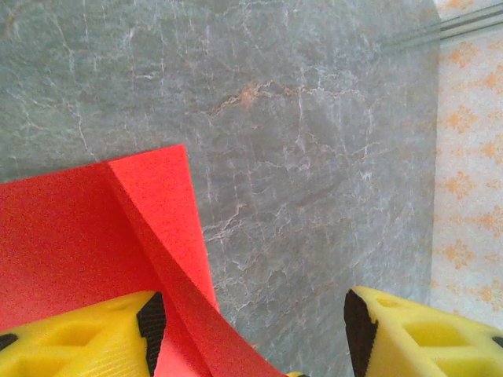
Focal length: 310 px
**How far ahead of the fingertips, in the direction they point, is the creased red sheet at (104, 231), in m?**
0.040 m

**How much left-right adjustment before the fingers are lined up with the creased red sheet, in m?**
left: 0.063 m

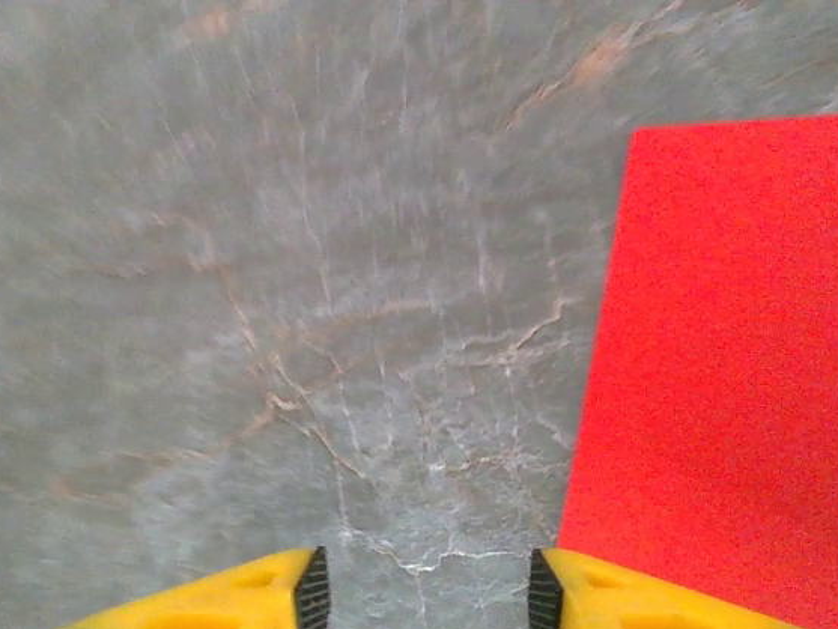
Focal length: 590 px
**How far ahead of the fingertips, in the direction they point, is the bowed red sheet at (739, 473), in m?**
0.050 m

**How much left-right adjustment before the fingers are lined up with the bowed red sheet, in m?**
right: 0.077 m

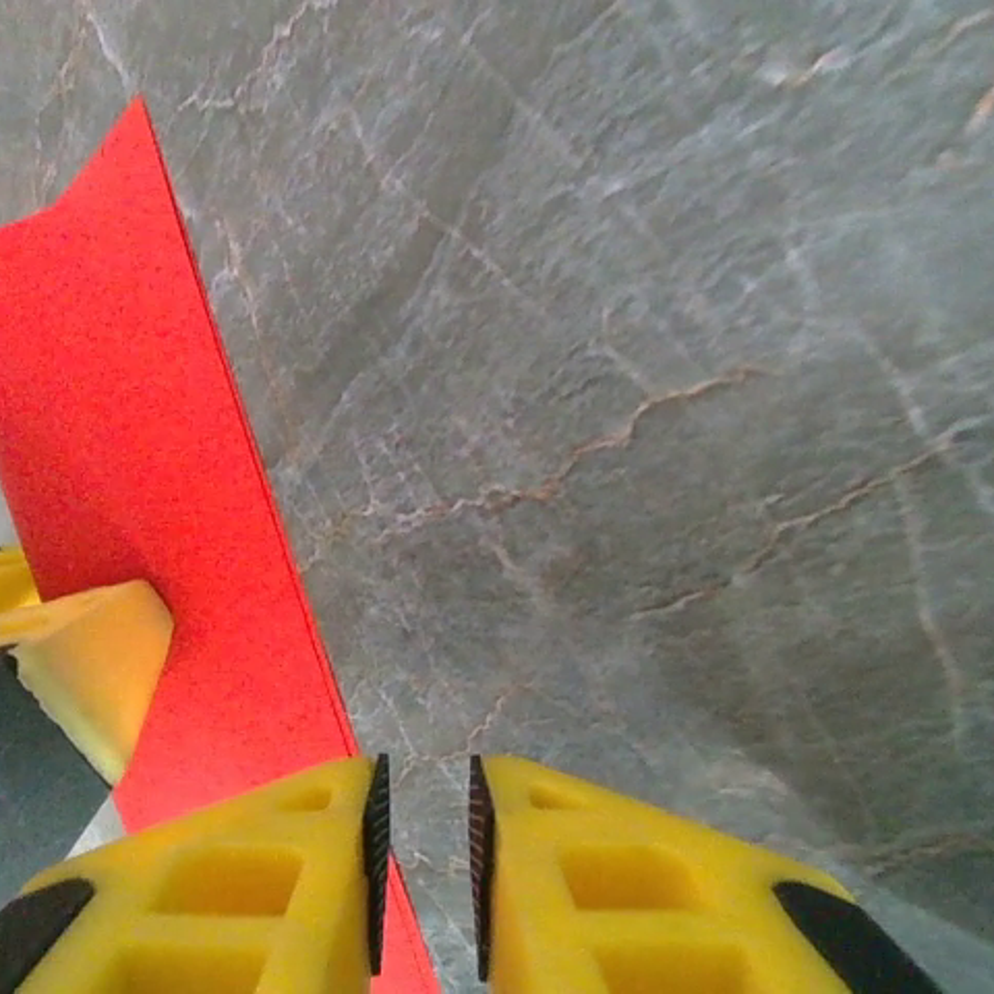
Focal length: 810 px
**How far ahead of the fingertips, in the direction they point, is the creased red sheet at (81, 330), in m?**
0.099 m

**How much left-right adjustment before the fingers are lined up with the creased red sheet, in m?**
left: 0.074 m

